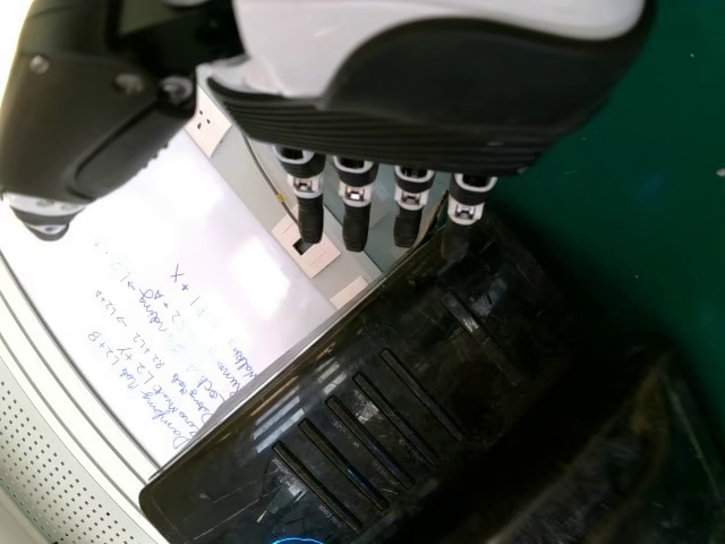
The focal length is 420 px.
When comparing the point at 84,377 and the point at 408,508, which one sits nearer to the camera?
the point at 408,508

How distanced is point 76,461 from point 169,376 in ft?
0.80

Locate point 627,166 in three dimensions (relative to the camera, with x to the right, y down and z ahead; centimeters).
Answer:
(9.1, -3.9, 14.9)

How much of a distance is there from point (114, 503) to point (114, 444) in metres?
0.11

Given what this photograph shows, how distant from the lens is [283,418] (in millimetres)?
195

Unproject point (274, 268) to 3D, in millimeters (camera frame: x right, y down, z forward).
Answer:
(-214, 4, 740)

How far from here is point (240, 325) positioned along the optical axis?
707 mm

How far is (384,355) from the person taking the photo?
0.20 metres

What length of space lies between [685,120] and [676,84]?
0.01 m

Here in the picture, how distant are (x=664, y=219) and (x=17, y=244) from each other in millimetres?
942

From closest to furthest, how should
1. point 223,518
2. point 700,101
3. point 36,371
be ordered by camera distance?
1. point 700,101
2. point 223,518
3. point 36,371

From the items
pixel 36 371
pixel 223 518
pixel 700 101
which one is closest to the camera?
pixel 700 101

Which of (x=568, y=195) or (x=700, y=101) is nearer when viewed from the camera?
(x=700, y=101)

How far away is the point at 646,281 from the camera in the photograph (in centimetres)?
17.8

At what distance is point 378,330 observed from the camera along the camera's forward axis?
208 mm

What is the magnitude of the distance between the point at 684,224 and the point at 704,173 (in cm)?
2.7

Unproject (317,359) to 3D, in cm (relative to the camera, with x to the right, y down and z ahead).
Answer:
(-3.8, 4.6, 20.3)

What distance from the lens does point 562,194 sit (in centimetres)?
19.1

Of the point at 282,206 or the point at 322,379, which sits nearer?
the point at 322,379

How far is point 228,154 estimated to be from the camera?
2.428 ft

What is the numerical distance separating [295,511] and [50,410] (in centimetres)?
69.1

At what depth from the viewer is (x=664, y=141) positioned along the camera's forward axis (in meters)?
0.13

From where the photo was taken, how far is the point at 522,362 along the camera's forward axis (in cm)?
21.3
